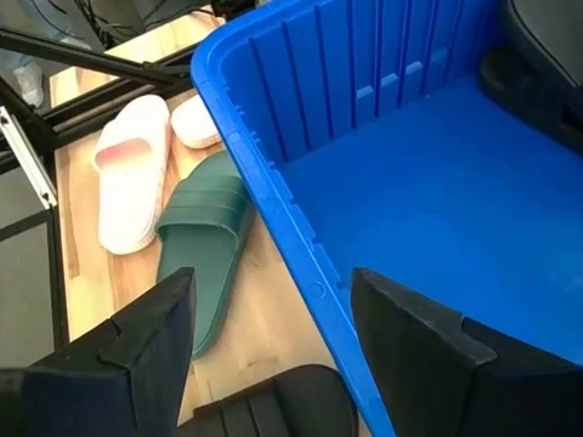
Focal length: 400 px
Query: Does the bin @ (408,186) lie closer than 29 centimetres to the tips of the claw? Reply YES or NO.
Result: NO.
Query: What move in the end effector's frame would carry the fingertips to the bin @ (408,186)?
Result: Right by 17.5 centimetres, down by 7.2 centimetres, forward by 33.9 centimetres.
